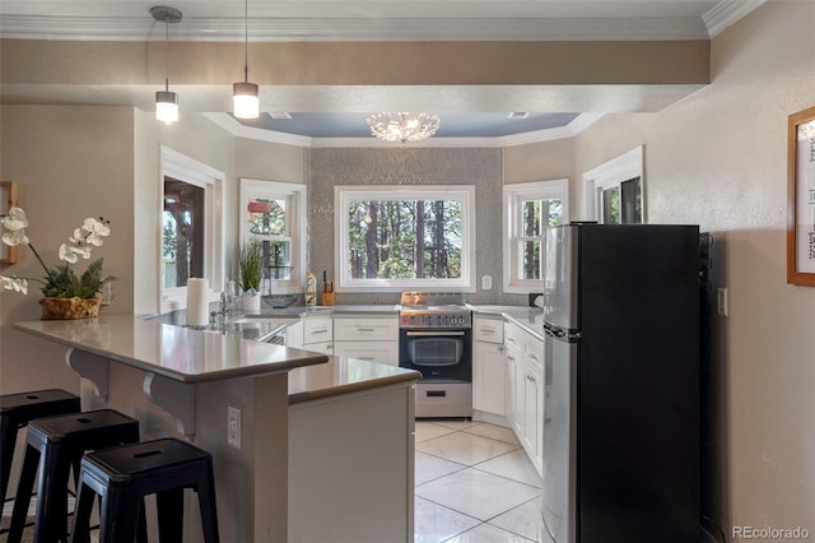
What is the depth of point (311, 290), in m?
5.109
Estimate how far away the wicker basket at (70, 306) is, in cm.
258.0
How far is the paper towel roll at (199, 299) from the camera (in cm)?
324.0
